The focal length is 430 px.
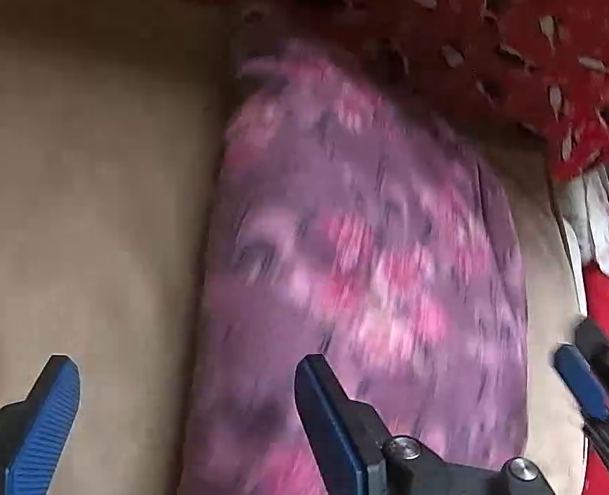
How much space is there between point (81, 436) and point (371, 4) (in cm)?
35.0

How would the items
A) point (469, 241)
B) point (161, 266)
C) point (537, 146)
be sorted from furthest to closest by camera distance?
1. point (537, 146)
2. point (469, 241)
3. point (161, 266)

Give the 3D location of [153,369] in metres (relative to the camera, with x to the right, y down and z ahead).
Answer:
(-0.053, 0.045, 0.145)

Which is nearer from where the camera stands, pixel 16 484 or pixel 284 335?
pixel 16 484

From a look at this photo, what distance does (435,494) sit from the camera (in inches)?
2.66

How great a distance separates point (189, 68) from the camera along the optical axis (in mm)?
226

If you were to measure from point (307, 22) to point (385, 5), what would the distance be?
0.224ft

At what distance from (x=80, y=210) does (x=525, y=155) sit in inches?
17.75

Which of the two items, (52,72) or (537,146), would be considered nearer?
(52,72)

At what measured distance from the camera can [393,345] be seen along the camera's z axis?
16.5 centimetres

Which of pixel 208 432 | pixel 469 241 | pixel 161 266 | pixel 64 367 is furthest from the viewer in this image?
pixel 469 241

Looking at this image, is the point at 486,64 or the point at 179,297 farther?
the point at 486,64

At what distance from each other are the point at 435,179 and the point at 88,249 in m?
0.178

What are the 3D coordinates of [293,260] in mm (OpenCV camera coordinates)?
(-4, 5, 154)

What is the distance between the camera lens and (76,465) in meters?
0.116

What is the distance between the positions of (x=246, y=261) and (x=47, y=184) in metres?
0.088

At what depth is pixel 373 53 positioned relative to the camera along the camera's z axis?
35.8cm

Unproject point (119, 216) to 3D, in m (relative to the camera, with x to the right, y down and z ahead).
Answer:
(-0.073, -0.013, 0.161)

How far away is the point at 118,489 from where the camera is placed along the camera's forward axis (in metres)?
0.122

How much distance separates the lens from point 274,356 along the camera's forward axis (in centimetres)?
13.8

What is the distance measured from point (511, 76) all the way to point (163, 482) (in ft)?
1.404

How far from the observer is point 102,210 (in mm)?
158

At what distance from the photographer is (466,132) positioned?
0.413 m
